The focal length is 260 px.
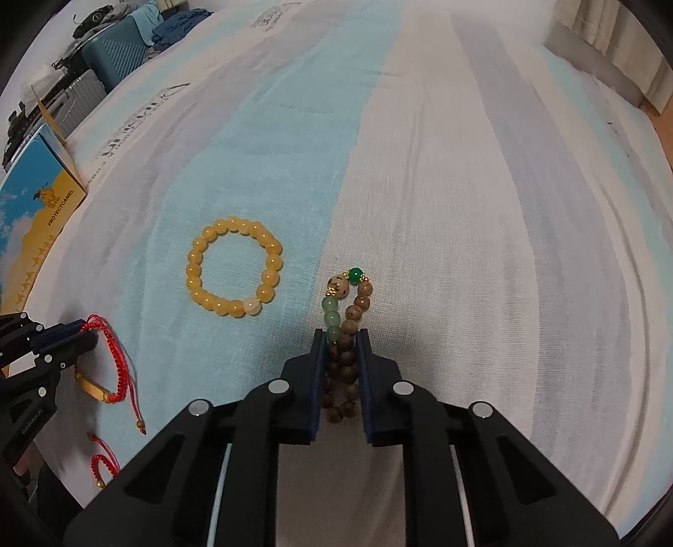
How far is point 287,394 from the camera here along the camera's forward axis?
71 millimetres

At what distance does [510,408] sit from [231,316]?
0.17 meters

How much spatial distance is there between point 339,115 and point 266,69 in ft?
0.65

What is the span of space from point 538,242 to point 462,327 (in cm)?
10.1

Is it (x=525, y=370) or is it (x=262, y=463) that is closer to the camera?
(x=262, y=463)

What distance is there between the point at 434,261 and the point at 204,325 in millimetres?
142

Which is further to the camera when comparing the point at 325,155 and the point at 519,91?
the point at 519,91

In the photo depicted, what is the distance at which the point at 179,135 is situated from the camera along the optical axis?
21.9 centimetres

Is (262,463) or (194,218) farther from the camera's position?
(194,218)

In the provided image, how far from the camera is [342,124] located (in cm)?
21.3

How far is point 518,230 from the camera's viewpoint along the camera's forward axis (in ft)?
0.52

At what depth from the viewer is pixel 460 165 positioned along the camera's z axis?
0.19 m

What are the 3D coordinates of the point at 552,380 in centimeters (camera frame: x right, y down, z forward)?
(13.3, 6.8, 11.5)

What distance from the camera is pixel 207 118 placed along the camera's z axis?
9.08 inches

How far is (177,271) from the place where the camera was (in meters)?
0.15

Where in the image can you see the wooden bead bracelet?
(347, 320)

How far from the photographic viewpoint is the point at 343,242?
0.509ft

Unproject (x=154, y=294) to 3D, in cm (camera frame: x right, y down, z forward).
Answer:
(-12.9, 1.4, 14.3)
